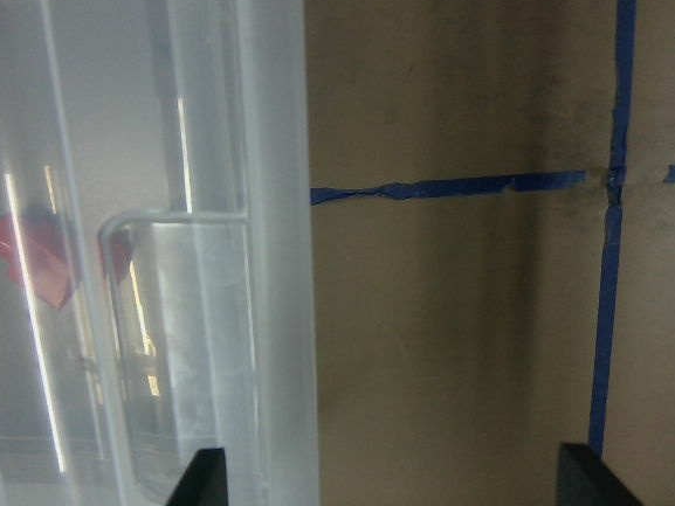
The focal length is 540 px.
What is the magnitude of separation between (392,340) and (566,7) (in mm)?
213

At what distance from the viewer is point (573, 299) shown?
0.328m

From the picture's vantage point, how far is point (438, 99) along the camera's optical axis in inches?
11.78

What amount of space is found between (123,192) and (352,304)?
0.150 meters

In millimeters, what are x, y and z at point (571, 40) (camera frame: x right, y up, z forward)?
(125, 114, 287)

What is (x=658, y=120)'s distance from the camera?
29.6cm

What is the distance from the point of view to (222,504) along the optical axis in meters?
0.141

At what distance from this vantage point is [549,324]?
33.3cm

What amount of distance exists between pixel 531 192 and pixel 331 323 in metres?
0.144

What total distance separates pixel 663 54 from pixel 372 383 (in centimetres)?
25.4

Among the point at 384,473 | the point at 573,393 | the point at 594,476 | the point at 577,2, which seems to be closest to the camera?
the point at 594,476

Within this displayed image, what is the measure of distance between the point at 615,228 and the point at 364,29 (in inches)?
7.26

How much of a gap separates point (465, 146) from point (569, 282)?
106mm

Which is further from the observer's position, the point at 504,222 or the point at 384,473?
the point at 384,473

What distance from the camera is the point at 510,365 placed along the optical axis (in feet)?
1.122

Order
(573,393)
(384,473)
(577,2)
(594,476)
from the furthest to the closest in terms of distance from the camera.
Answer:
(384,473) → (573,393) → (577,2) → (594,476)

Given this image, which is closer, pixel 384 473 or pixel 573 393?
pixel 573 393

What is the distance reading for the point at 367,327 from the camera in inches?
13.37

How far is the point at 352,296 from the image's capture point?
0.334 metres

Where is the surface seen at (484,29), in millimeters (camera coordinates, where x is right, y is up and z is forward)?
(79, 119, 288)

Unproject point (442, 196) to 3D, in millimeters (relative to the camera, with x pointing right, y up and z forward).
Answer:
(61, 33, 314)

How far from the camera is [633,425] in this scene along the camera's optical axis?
35.0cm

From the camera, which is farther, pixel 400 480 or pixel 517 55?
pixel 400 480
